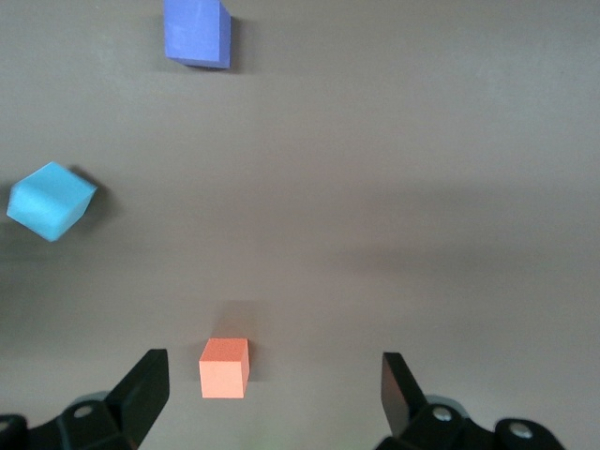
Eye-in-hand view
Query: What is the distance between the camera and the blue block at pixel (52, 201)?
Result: In camera coordinates, the blue block at pixel (52, 201) has a depth of 426 millimetres.
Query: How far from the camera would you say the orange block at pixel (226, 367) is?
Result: Looking through the camera, the orange block at pixel (226, 367) is about 513 millimetres away.
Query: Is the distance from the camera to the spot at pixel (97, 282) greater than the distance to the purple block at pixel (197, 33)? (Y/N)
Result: Y
